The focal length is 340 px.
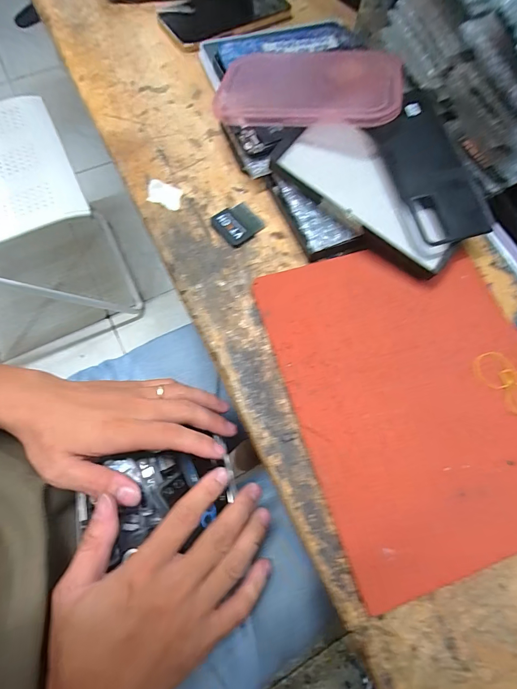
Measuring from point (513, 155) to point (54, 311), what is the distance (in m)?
1.098

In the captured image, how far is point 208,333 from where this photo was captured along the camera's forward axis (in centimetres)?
28.1

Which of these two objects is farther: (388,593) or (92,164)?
(92,164)

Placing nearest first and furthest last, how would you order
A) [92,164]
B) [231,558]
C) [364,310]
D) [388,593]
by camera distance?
[388,593] < [231,558] < [364,310] < [92,164]

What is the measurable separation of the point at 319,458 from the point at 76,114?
143.6 cm

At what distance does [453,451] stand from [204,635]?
0.214 meters

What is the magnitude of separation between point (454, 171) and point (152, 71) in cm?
33.3

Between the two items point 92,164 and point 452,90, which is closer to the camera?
point 452,90

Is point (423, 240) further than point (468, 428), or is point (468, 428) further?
point (423, 240)

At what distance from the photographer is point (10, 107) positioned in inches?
28.07

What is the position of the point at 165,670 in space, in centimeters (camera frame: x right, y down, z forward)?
(-6.0, 20.9, 21.9)

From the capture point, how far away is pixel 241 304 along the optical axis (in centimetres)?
29.1

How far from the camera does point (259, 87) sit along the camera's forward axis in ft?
1.070

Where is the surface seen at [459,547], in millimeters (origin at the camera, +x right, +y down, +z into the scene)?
(133, 134, 226)

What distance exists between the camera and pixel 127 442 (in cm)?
26.8

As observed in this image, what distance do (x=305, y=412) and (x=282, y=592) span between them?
0.565 feet

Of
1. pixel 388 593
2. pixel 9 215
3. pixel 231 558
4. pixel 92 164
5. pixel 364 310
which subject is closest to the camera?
pixel 388 593

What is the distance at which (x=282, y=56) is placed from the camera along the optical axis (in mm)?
353

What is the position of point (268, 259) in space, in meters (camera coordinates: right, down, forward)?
(0.009, -0.077, 0.307)

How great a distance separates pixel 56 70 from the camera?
1.107 meters

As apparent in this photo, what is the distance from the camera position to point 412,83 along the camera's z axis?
0.317 metres

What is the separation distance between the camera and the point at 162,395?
302 millimetres

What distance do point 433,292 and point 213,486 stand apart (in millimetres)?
245
